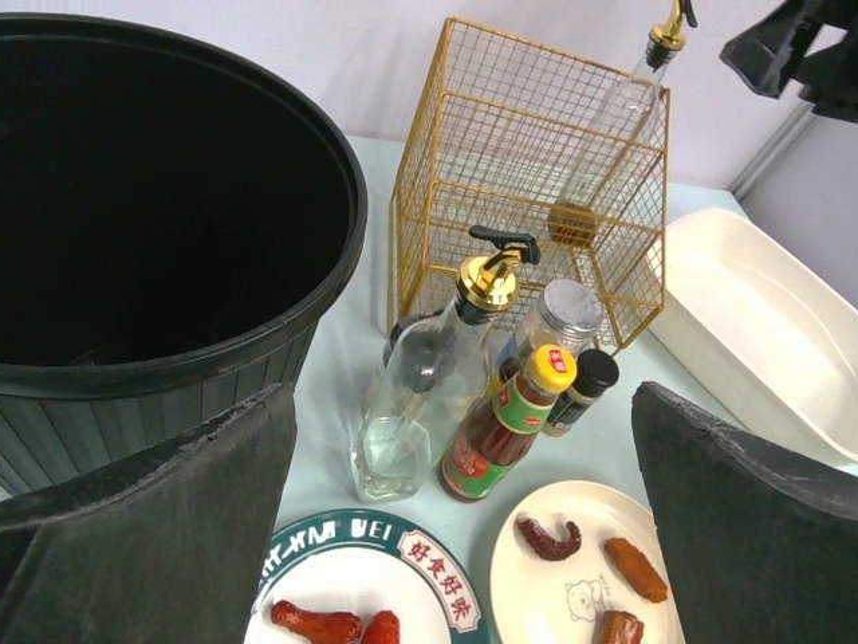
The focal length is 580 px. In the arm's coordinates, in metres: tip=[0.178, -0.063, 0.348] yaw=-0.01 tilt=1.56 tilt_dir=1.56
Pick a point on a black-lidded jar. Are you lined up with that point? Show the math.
Black-lidded jar: pixel (597, 369)
Where the gripper would land, going straight down: below the picture
Gap right in the picture ≈ 0.207 m
Gap up in the picture ≈ 0.217 m
Picture right, in the arm's axes = (cos(yaw), sin(yaw)) = (cos(-0.01), sin(-0.01)) = (1.000, -0.010)
Picture up, in the arm's axes = (-sin(yaw), cos(yaw)) = (0.010, 1.000)
Move = gap right * picture right + gap up * picture up = 0.207 * (1.000, -0.010) + 0.217 * (0.010, 1.000) = (0.209, 0.215) m
New position = tip + move = (0.178, -0.063) + (0.209, 0.215) = (0.387, 0.152) m
Length of the move = sqrt(0.209^2 + 0.215^2) = 0.300 m
Lined up (within 0.02 m)? 0.300 >= 0.02, so no
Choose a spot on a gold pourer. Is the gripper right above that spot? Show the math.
Gold pourer: pixel (487, 274)
Where the gripper would land, going straight down: below the picture
Gap right in the picture ≈ 0.041 m
Gap up in the picture ≈ 0.136 m
Picture right, in the arm's axes = (cos(yaw), sin(yaw)) = (cos(-0.01), sin(-0.01)) = (1.000, -0.010)
Picture up, in the arm's axes = (-sin(yaw), cos(yaw)) = (0.010, 1.000)
Move = gap right * picture right + gap up * picture up = 0.041 * (1.000, -0.010) + 0.136 * (0.010, 1.000) = (0.042, 0.136) m
New position = tip + move = (0.178, -0.063) + (0.042, 0.136) = (0.220, 0.073) m
Length of the move = sqrt(0.042^2 + 0.136^2) = 0.142 m
Lined up (within 0.02 m)? 0.142 >= 0.02, so no
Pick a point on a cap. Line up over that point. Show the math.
Cap: pixel (550, 362)
Where the gripper would land, going straight down: below the picture
Gap right in the picture ≈ 0.113 m
Gap up in the picture ≈ 0.145 m
Picture right, in the arm's axes = (cos(yaw), sin(yaw)) = (cos(-0.01), sin(-0.01)) = (1.000, -0.010)
Picture up, in the arm's axes = (-sin(yaw), cos(yaw)) = (0.010, 1.000)
Move = gap right * picture right + gap up * picture up = 0.113 * (1.000, -0.010) + 0.145 * (0.010, 1.000) = (0.114, 0.144) m
New position = tip + move = (0.178, -0.063) + (0.114, 0.144) = (0.292, 0.081) m
Length of the move = sqrt(0.114^2 + 0.144^2) = 0.184 m
Already lined up (within 0.02 m)? 0.184 >= 0.02, so no
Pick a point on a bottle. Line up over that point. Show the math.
Bottle: pixel (499, 430)
Where the gripper would land, going straight down: below the picture
Gap right in the picture ≈ 0.104 m
Gap up in the picture ≈ 0.131 m
Picture right, in the arm's axes = (cos(yaw), sin(yaw)) = (cos(-0.01), sin(-0.01)) = (1.000, -0.010)
Picture up, in the arm's axes = (-sin(yaw), cos(yaw)) = (0.010, 1.000)
Move = gap right * picture right + gap up * picture up = 0.104 * (1.000, -0.010) + 0.131 * (0.010, 1.000) = (0.105, 0.130) m
New position = tip + move = (0.178, -0.063) + (0.105, 0.130) = (0.283, 0.067) m
Length of the move = sqrt(0.105^2 + 0.130^2) = 0.167 m
Already lined up (within 0.02 m)? 0.167 >= 0.02, so no
